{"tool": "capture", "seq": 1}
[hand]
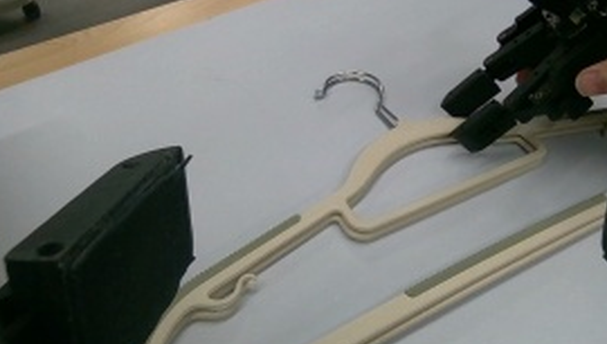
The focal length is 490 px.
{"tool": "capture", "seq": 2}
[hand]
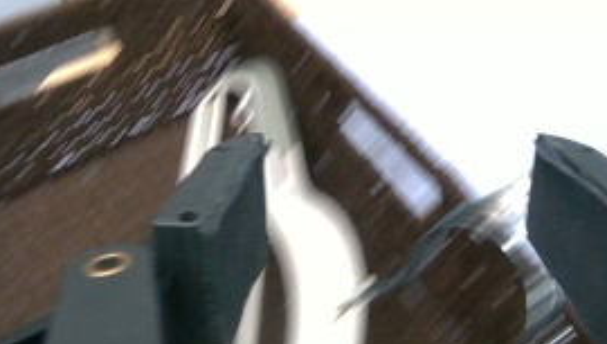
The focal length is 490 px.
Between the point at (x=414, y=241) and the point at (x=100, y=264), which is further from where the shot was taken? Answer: the point at (x=414, y=241)
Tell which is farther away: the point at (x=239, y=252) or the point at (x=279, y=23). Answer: the point at (x=279, y=23)
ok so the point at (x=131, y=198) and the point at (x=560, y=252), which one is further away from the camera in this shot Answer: the point at (x=131, y=198)
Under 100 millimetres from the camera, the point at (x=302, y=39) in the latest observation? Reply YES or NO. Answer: NO
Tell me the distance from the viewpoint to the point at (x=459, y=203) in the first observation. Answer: 300 millimetres
